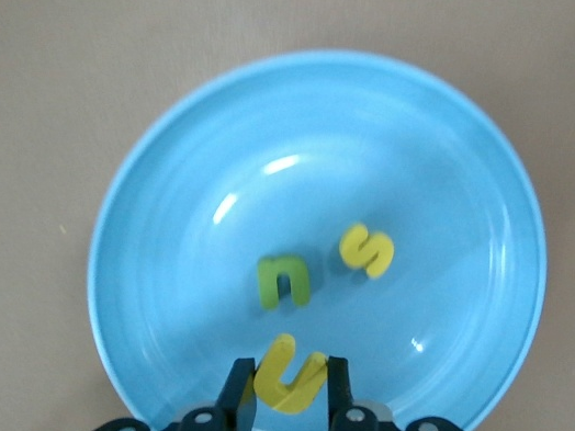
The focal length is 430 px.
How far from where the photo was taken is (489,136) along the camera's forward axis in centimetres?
17.7

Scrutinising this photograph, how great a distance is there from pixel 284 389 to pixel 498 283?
0.381 feet

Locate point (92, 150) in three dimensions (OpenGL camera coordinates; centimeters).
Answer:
(-8.3, 2.8, -18.8)

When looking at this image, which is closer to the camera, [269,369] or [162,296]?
[269,369]

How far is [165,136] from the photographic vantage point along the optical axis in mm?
171

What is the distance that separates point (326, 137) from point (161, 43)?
0.262ft

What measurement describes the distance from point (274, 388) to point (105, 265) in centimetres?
8.6

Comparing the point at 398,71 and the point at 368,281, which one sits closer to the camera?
the point at 398,71

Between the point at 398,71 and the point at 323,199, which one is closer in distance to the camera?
the point at 398,71

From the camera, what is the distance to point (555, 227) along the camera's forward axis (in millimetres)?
208

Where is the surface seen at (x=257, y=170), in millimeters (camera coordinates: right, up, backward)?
(-13, 20, -189)

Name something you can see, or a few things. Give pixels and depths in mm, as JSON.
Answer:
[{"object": "yellow arch letter", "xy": [277, 389], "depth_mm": 143}, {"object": "blue plate", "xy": [291, 129], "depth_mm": 185}, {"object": "green arch letter", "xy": [284, 264], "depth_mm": 189}]

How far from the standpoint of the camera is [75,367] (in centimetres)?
20.0

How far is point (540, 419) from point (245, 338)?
0.17 m

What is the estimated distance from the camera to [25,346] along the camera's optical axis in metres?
0.20

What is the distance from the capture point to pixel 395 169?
7.52 inches

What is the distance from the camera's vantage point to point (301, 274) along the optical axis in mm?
191

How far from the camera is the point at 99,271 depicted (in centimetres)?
17.4
